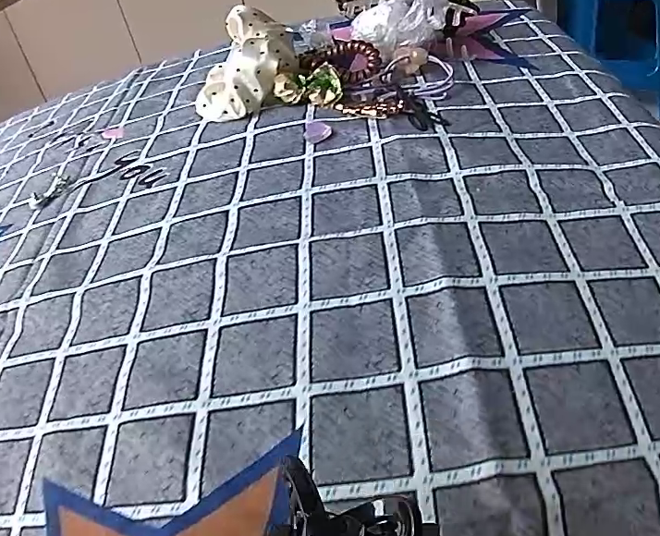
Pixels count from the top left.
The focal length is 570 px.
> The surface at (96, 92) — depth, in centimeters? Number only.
54.3
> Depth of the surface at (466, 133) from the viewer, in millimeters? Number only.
327
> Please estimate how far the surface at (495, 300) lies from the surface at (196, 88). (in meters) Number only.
0.343
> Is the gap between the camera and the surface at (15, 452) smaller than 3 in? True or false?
false
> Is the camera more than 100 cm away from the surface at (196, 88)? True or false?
false
